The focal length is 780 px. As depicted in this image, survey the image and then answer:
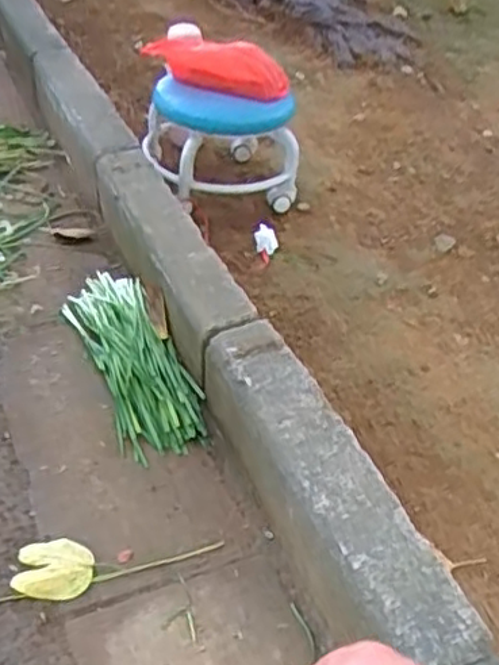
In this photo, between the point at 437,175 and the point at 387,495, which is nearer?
the point at 387,495

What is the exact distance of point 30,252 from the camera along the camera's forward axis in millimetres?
1315

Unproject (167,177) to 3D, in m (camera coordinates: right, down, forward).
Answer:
(-0.137, -0.255, 1.297)

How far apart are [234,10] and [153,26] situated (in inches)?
8.11

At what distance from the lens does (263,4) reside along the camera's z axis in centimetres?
196.4

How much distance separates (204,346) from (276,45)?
3.977 ft

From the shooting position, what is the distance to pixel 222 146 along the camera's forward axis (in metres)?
1.49

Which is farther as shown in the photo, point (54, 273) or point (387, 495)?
point (54, 273)

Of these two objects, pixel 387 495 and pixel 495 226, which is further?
pixel 495 226

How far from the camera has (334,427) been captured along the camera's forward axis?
862 millimetres

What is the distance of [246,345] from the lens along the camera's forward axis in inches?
37.67

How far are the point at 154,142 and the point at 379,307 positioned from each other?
0.54 meters

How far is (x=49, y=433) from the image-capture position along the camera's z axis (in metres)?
0.99

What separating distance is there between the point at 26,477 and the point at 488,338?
70.2cm

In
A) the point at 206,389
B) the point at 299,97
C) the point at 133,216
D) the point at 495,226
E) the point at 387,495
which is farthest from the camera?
the point at 299,97

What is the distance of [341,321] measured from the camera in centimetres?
118.5

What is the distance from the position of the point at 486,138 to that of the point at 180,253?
34.40 inches

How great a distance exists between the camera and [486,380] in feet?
3.65

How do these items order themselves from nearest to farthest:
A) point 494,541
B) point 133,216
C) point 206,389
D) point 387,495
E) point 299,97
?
point 387,495, point 494,541, point 206,389, point 133,216, point 299,97

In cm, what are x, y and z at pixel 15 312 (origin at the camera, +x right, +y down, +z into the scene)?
(-36.4, -3.0, 120.0)

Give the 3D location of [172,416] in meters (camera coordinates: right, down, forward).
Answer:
(-0.102, 0.112, 1.020)

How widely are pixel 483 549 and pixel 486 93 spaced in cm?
127.1

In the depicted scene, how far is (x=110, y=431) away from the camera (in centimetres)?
100.4
